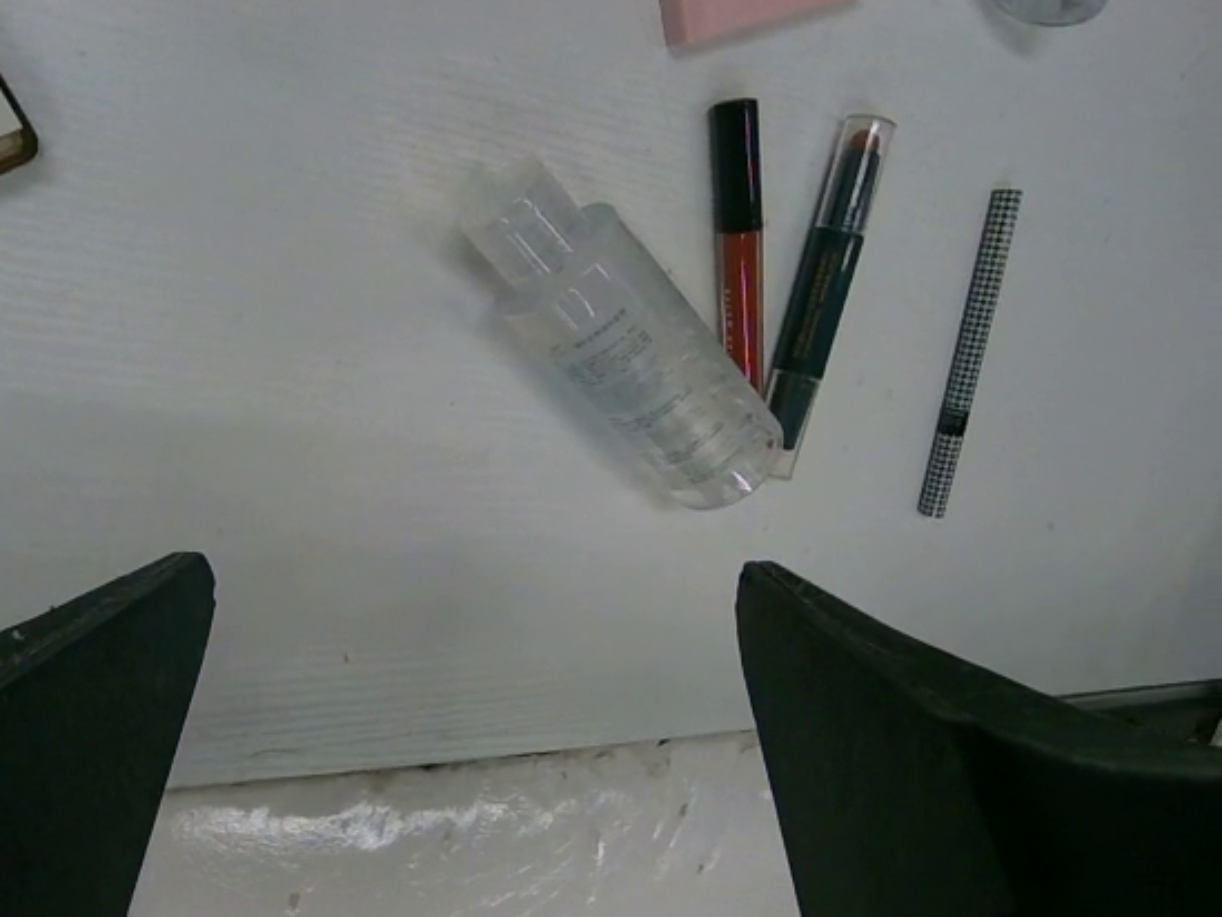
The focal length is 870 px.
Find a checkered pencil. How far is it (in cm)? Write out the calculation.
Position in the image: (969, 350)
Opposite edges: (930, 517), (1007, 190)
Span in the image = sqrt((1007 - 930)^2 + (517 - 190)^2) = 336 px
Real span ≈ 12.8 cm
Distance from the camera = focal length * real span / span in the image = 870 * 12.8 / 336 = 33.1 cm
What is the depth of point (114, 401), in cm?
21.6
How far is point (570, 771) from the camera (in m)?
0.318
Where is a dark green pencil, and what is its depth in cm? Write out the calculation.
Position in the image: (829, 286)
Opposite edges: (797, 275), (848, 290)
Span in the image = sqrt((848 - 797)^2 + (290 - 275)^2) = 53 px
Real span ≈ 1.7 cm
Distance from the camera = focal length * real span / span in the image = 870 * 1.7 / 53 = 27.9 cm
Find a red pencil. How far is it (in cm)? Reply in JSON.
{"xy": [737, 239], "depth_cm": 26.9}
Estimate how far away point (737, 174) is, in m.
0.261
